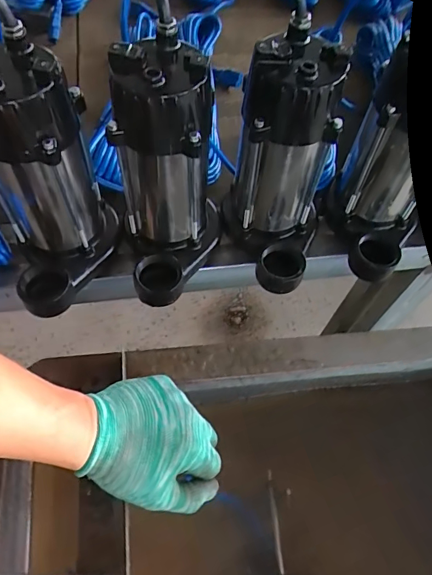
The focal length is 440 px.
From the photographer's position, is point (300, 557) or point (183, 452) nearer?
point (183, 452)

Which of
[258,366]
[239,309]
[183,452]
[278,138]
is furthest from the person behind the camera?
[239,309]

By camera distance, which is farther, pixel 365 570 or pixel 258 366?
pixel 365 570

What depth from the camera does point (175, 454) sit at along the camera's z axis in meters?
0.353

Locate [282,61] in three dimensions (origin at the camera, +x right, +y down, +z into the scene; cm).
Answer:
(5.8, -19.8, 38.3)

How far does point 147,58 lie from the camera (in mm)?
380

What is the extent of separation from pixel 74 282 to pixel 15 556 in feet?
0.927

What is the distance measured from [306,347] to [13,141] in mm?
366

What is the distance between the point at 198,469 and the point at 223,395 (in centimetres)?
17.1

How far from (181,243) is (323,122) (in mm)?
209

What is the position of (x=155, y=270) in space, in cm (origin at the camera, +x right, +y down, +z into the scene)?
(-7.3, -2.0, 52.5)

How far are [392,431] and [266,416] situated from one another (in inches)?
6.96

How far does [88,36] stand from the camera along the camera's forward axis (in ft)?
2.502

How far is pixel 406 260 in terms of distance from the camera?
0.608 meters

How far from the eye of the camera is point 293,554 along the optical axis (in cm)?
55.7

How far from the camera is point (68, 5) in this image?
0.835 m

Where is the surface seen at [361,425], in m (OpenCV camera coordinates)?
(0.206, 0.195, 0.618)

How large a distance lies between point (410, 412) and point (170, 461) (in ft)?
1.319

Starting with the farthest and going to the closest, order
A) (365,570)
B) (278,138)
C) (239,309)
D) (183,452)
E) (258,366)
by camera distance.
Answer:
(239,309)
(365,570)
(258,366)
(278,138)
(183,452)

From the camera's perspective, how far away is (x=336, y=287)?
55.84 inches

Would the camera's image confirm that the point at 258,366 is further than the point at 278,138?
Yes

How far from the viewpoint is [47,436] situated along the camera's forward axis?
30.7 centimetres

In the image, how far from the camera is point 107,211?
0.562 metres
